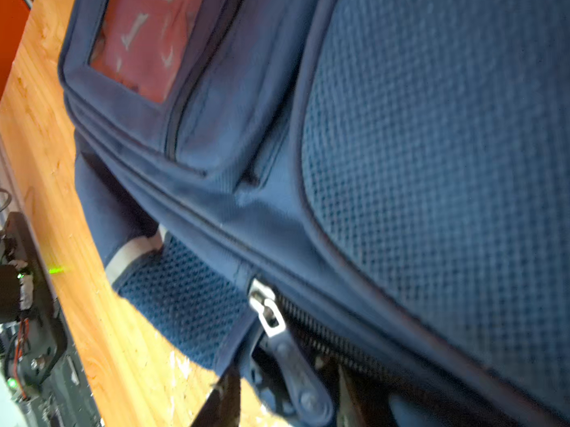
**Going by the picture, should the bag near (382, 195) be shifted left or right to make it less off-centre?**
Left.

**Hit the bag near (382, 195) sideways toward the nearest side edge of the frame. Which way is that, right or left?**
Right.

